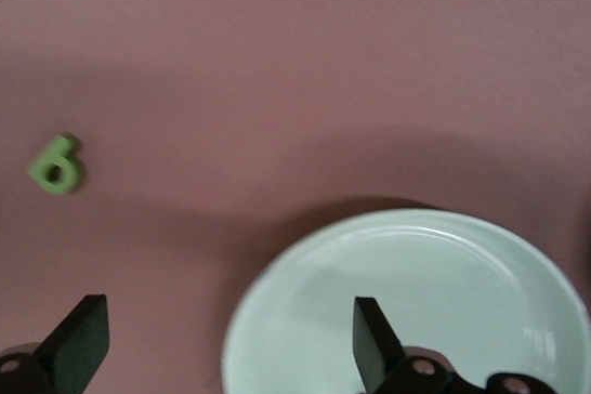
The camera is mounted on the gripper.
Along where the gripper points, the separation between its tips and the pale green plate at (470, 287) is 3 inches.
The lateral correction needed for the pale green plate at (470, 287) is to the right.
